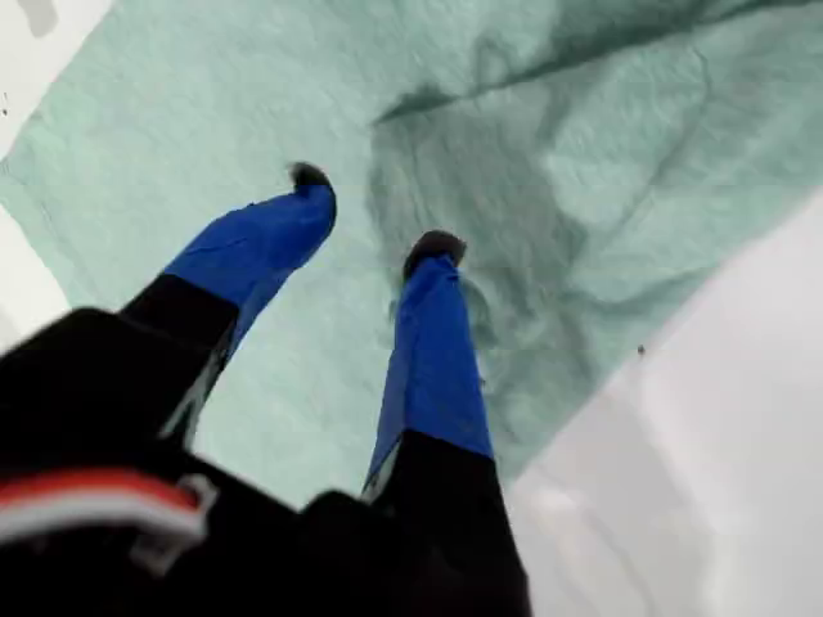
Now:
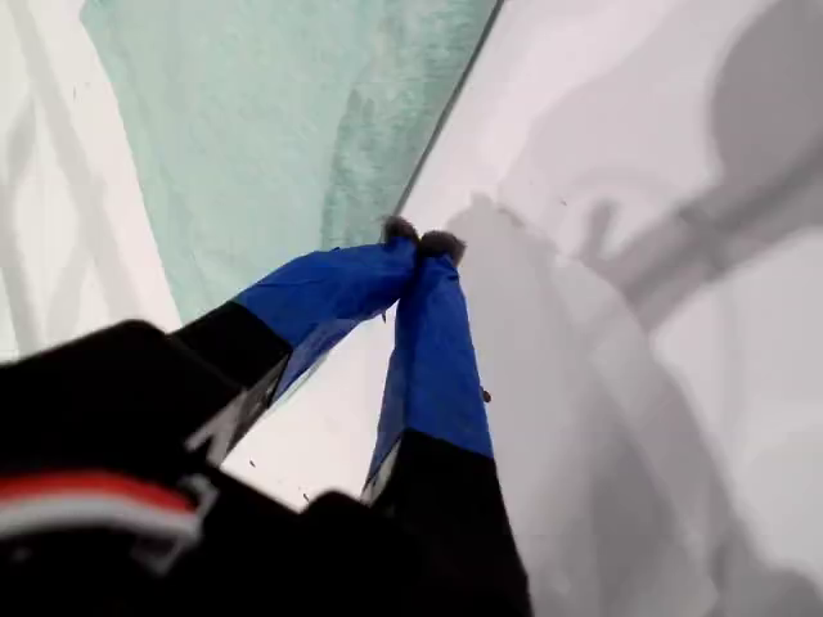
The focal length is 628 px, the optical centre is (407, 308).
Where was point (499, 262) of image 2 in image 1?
[549, 541]
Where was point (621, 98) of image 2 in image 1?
[646, 481]
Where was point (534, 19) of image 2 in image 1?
[583, 417]
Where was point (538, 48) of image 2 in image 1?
[586, 434]
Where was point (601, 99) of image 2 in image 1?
[632, 477]
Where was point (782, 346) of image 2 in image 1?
out of view
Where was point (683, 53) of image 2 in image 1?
[690, 474]
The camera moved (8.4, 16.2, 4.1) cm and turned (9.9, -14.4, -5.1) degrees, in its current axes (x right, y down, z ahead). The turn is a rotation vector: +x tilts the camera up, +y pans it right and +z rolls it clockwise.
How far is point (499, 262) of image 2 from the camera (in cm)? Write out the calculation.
In image 1: (549, 541)
Lens distortion: small
With the camera's turn undone = (549, 541) rotated by (-9.9, 14.4, 5.1) degrees = (720, 728)
Shift in y = 728 − 262 = 466 px
Pixels from centre = 728 − 308 = 420 px
Depth = (focal length × move down − pixels from centre × move ahead) ÷ shift = (628 × 16.2 − 420 × 4.1) ÷ 466 = (10173.6 − 1722) ÷ 466 = 8451.6 ÷ 466 = 18.1 cm
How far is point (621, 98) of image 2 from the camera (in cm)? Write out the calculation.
In image 1: (646, 481)
Lens distortion: small
With the camera's turn undone = (646, 481) rotated by (-9.9, 14.4, 5.1) degrees = (852, 676)
Shift in y = 676 − 98 = 578 px
Pixels from centre = 676 − 308 = 368 px
Depth = (focal length × move down − pixels from centre × move ahead) ÷ shift = (628 × 16.2 − 368 × 4.1) ÷ 578 = (10173.6 − 1508.8) ÷ 578 = 8664.8 ÷ 578 = 15.0 cm
